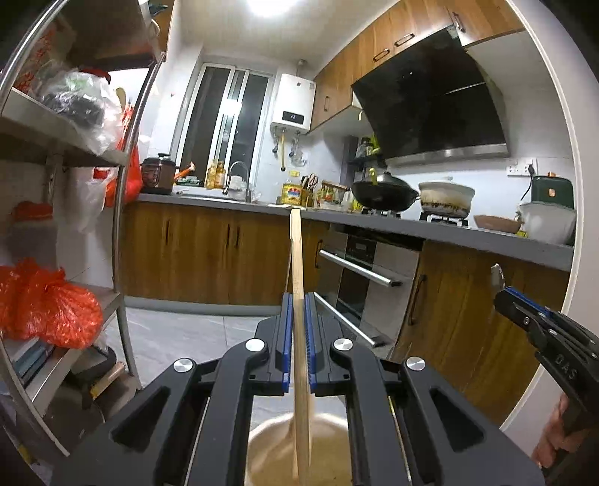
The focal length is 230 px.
range to point (335, 375): 64mm
point (113, 287) depth from viewpoint: 562mm
depth to point (464, 391): 355mm
viewer distance to point (257, 292): 1576mm
point (356, 96) camera distance: 1276mm
